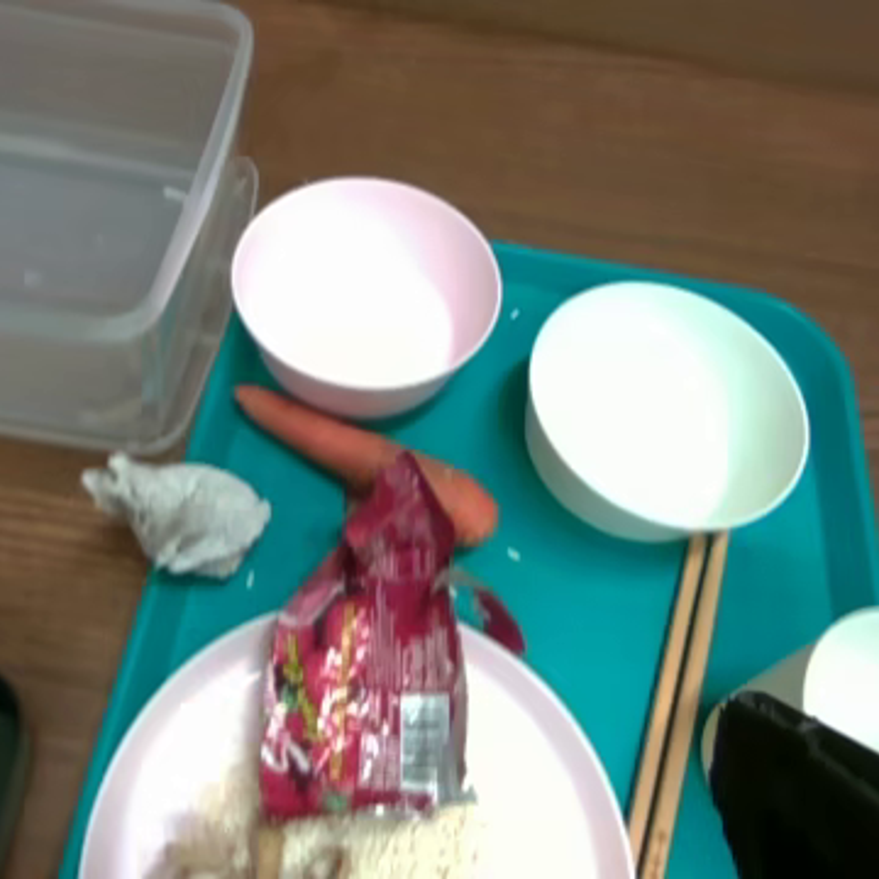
Which of the red wrapper or the carrot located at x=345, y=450 leaves more empty space between itself and the bottom of the image?
A: the red wrapper
B: the carrot
B: the carrot
If you rotated this photo by 180 degrees, would the red wrapper be the lower of the two, compared with the carrot?
A: yes
B: no
B: no
